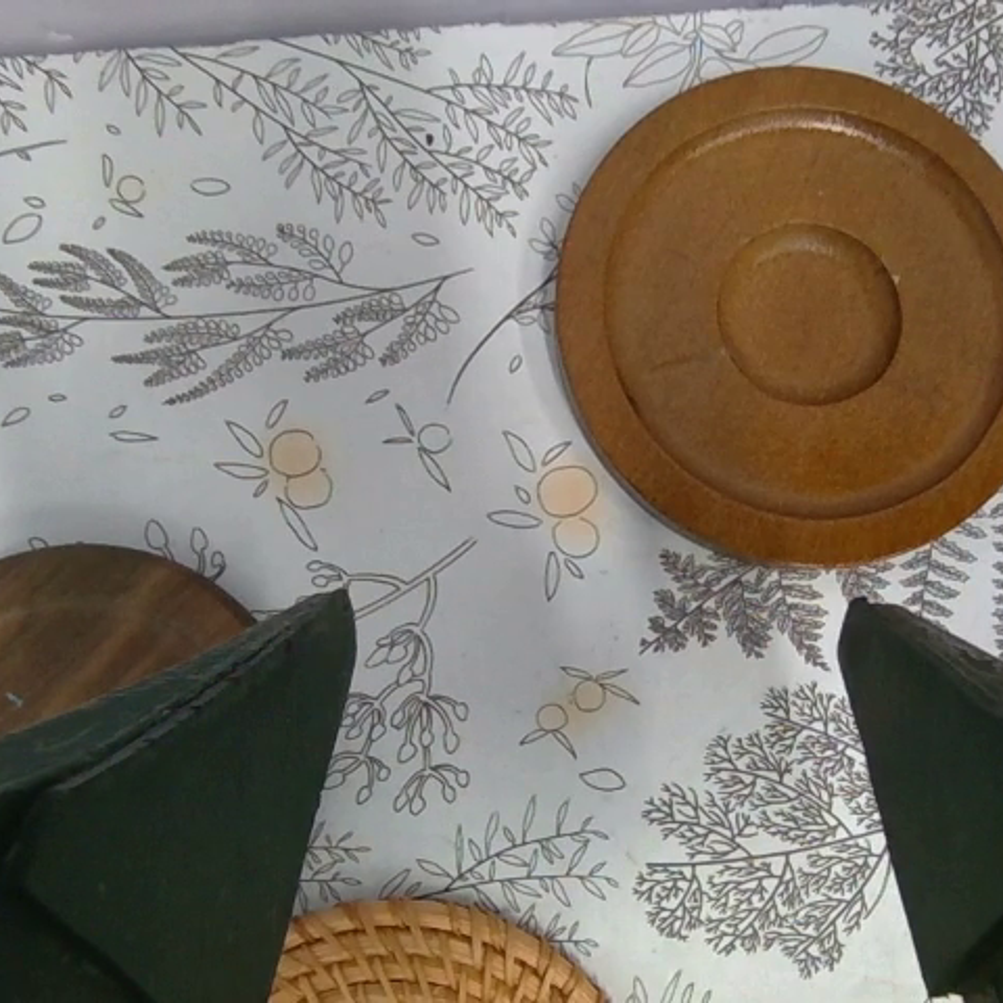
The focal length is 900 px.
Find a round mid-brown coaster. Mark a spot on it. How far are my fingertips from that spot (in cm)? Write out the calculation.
Where the fingertips would meet: at (599, 624), depth ≈ 14.9 cm
Round mid-brown coaster: at (807, 312), depth ≈ 19.6 cm
Ahead = object depth - fingertip depth = 19.6 - 14.9 = 4.7 cm
Right of the fingertips ≈ 4.5 cm
Down from the fingertips ≈ -6.2 cm
Straight-line distance = √(ahead² + right² + down²) = √(4.7² + 4.5² + (-6.2)²) = 9.0 cm
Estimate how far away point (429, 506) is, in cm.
19.0
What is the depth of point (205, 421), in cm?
18.8
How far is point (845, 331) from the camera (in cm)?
19.7
